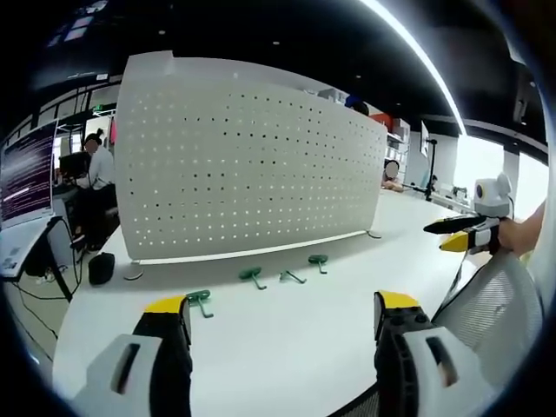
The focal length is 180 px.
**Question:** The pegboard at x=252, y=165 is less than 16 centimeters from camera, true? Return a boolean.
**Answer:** false

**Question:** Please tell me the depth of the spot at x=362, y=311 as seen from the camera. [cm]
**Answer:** 25.4 centimeters

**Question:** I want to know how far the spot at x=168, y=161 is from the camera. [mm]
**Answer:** 274 millimeters

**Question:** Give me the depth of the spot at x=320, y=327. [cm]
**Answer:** 22.6 centimeters

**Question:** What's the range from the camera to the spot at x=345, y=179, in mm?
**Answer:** 468 millimeters

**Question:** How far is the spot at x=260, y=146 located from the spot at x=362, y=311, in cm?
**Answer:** 35.5 centimeters

